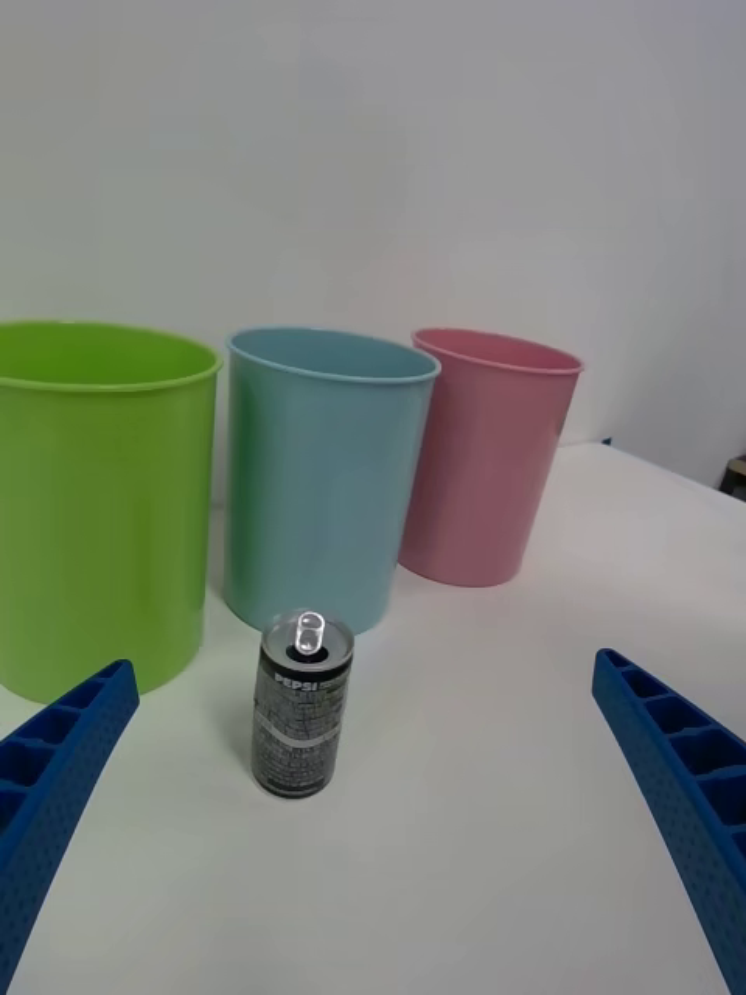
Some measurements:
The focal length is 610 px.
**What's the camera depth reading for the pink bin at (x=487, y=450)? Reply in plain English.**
The distance between the camera and the pink bin at (x=487, y=450) comes out to 54.6 cm.

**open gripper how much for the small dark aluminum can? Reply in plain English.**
The width across the small dark aluminum can works out to 5.1 cm.

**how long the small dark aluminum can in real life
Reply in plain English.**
The real-world length of the small dark aluminum can comes to approximately 11.4 cm.

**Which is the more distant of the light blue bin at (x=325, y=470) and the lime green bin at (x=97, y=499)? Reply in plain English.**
Between the light blue bin at (x=325, y=470) and the lime green bin at (x=97, y=499), the one lying at greater depth is the light blue bin.

